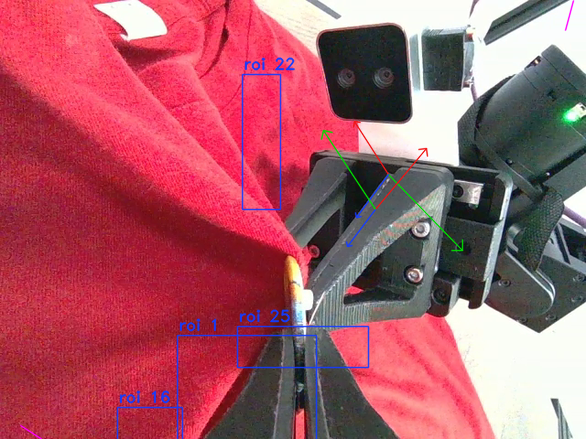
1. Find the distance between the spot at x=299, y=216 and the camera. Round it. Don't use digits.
Fifteen centimetres
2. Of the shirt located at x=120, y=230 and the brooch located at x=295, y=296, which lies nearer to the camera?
The brooch
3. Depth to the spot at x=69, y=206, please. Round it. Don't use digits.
Thirteen centimetres
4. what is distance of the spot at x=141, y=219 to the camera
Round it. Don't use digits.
Fourteen centimetres
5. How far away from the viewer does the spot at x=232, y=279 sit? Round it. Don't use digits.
Fourteen centimetres
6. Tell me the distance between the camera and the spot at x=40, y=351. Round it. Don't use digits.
Eleven centimetres
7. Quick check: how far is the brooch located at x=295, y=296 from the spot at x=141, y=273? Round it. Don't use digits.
Seven centimetres
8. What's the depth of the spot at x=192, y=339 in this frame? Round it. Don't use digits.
Fourteen centimetres
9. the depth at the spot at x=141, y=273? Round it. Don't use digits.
Fourteen centimetres
